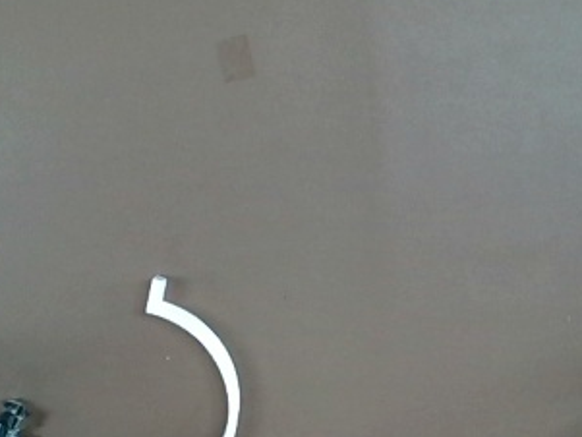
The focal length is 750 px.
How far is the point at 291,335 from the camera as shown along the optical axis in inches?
22.23

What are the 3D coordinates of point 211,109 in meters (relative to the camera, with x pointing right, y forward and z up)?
(-0.057, 0.558, 0.077)

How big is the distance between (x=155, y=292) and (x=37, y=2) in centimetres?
22.1

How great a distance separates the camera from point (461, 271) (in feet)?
1.853

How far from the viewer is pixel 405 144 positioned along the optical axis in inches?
22.10

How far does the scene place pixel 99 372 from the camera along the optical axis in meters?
0.563

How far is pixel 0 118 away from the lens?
0.556 metres

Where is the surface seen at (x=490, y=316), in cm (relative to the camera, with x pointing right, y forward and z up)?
(15.2, 56.6, -7.5)

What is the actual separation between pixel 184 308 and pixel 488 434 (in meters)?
0.255

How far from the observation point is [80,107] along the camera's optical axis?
55.7 cm

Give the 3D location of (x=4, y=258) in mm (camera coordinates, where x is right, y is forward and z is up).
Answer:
(-214, 560, -30)

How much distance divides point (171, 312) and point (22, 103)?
185mm

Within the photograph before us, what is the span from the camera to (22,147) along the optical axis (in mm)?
557

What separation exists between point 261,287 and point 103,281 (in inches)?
4.69

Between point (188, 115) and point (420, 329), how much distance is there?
23.5 cm

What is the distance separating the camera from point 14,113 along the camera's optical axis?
55.6 centimetres

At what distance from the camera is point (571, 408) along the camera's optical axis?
1.869 ft

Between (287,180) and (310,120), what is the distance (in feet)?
0.151
